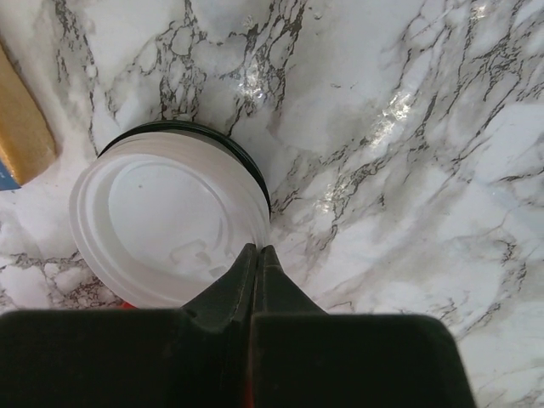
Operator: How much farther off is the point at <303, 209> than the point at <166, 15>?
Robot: ~0.049 meters
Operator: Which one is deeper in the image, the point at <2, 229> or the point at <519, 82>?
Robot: the point at <2, 229>
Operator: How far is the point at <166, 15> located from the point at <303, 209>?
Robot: ~0.115 meters
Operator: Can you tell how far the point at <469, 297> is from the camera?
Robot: ~0.215 meters
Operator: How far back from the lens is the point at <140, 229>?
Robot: ~0.176 meters
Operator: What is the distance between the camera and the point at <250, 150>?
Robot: ~0.173 meters
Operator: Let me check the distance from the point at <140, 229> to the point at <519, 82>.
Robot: ~0.192 meters
